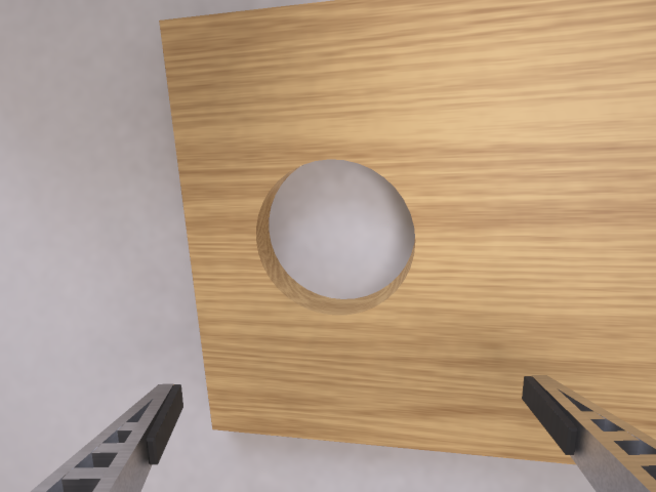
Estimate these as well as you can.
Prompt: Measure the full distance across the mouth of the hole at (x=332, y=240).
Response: 50 millimeters

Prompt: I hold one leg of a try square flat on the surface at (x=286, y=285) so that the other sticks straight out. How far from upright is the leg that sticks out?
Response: 90 degrees

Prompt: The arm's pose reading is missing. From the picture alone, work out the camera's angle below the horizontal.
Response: 71 degrees

